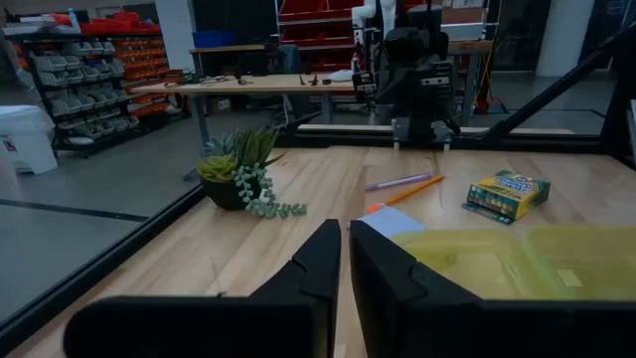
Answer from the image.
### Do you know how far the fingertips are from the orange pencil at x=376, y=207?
Approximately 0.389 m.

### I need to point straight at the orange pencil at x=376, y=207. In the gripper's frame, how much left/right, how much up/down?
Right 0.074 m, down 0.148 m.

